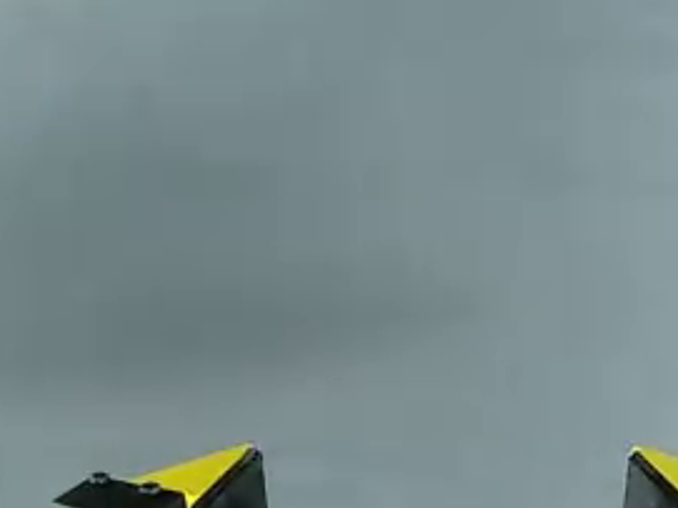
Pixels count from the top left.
The distance from the camera to the point at 258,231 comes out to 25.7 centimeters.
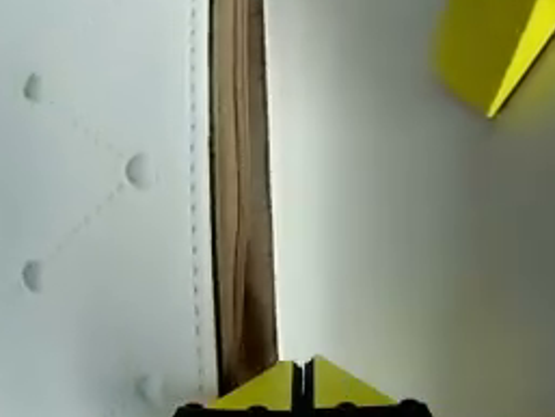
The distance from the camera to the point at 506,195 comes out to 10.1 centimeters.
